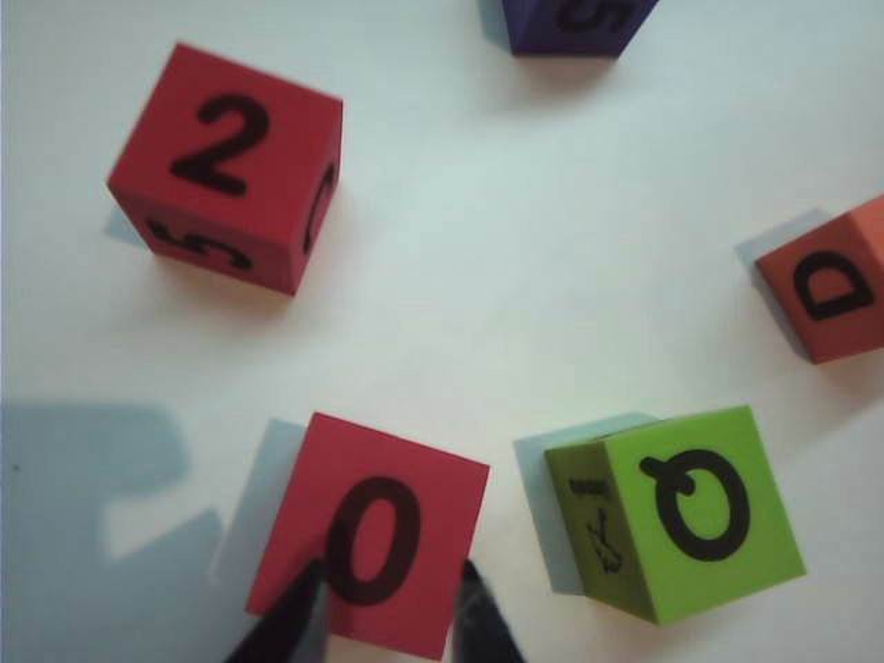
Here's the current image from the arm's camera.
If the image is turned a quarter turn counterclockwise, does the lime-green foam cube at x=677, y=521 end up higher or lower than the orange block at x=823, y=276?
lower
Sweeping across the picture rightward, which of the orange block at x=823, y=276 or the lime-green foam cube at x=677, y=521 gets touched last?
the orange block
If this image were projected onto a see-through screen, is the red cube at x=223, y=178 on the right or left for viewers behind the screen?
right
